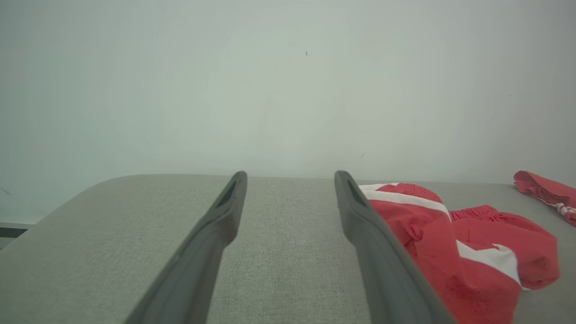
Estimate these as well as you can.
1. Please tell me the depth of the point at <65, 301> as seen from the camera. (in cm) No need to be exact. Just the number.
19
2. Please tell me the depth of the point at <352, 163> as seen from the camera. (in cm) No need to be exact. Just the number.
63
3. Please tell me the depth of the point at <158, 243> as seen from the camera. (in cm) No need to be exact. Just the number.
26
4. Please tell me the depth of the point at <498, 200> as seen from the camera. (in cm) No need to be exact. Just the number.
42
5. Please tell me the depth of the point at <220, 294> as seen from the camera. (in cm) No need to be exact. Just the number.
21
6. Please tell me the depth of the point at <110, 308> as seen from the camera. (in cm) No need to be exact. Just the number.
19
